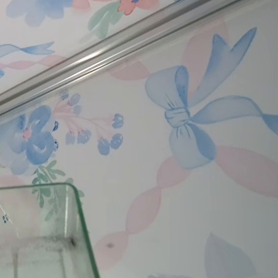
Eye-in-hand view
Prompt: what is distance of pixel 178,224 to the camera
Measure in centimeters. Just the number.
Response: 48

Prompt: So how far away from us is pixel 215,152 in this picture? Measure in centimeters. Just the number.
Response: 49

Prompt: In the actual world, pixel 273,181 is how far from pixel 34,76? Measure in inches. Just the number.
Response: 15

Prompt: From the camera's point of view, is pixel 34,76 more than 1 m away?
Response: No

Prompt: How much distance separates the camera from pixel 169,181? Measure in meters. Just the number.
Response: 0.50

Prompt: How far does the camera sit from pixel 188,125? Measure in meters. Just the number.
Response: 0.51

